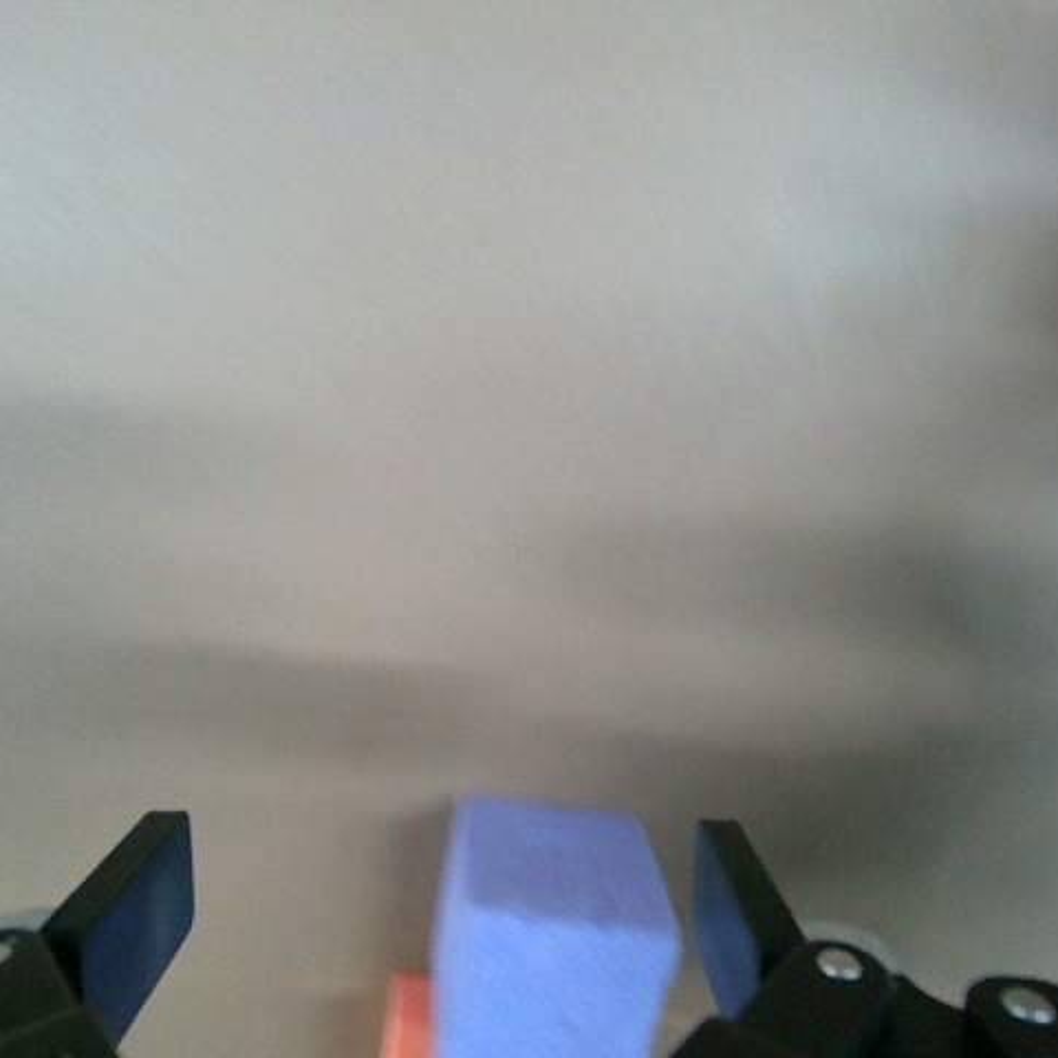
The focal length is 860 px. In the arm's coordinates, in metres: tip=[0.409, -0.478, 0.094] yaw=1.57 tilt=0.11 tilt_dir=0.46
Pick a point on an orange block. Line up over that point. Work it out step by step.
Orange block: at (408, 1021)
Going straight down, the gripper lands at: (449, 683)
Gap right in the picture ≈ -0.017 m
Gap up in the picture ≈ -0.115 m
Picture right, in the arm's axes = (cos(yaw), sin(yaw)) = (cos(1.57), sin(1.57)) = (0.001, 1.000)
Picture up, in the arm's axes = (-sin(yaw), cos(yaw)) = (-1.000, 0.001)
Move = gap right * picture right + gap up * picture up = -0.017 * (0.001, 1.000) + (-0.115) * (-1.000, 0.001) = (0.115, -0.017) m
Goal = tip + move = (0.409, -0.478) + (0.115, -0.017) = (0.524, -0.495) m
Distance to move = sqrt(0.115^2 + (-0.017)^2) = 0.116 m
Already lined up (within 0.02 m)? 0.116 >= 0.02, so no
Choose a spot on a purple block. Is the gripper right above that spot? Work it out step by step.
Purple block: at (547, 937)
Going straight down, the gripper lands at: (449, 683)
Gap right in the picture ≈ 0.023 m
Gap up in the picture ≈ -0.045 m
Picture right, in the arm's axes = (cos(yaw), sin(yaw)) = (cos(1.57), sin(1.57)) = (0.001, 1.000)
Picture up, in the arm's axes = (-sin(yaw), cos(yaw)) = (-1.000, 0.001)
Move = gap right * picture right + gap up * picture up = 0.023 * (0.001, 1.000) + (-0.045) * (-1.000, 0.001) = (0.045, 0.023) m
Goal = tip + move = (0.409, -0.478) + (0.045, 0.023) = (0.454, -0.455) m
Distance to move = sqrt(0.045^2 + 0.023^2) = 0.051 m
Lined up (within 0.02 m)? 0.051 >= 0.02, so no
